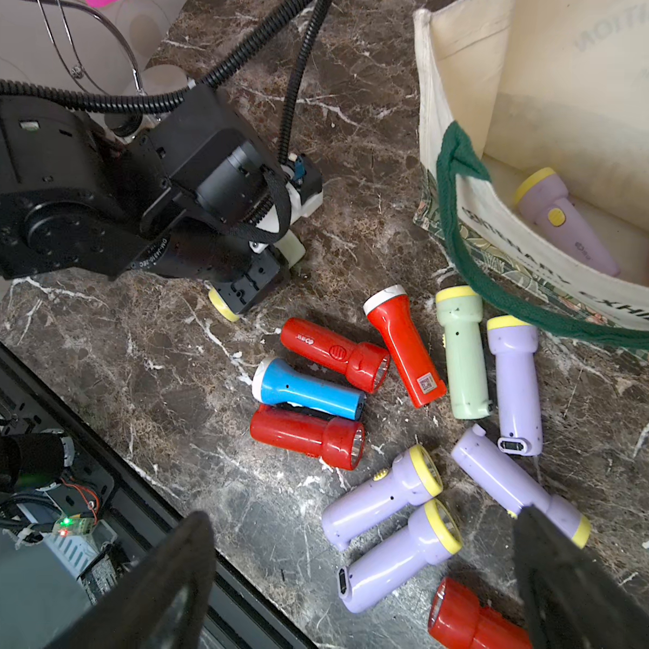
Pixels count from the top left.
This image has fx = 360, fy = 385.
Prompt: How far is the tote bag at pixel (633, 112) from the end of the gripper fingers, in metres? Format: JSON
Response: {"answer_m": 0.38}

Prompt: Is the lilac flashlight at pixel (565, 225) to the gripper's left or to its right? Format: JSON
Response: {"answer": "right"}

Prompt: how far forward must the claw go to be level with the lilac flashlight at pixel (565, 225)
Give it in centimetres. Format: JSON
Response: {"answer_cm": 29}

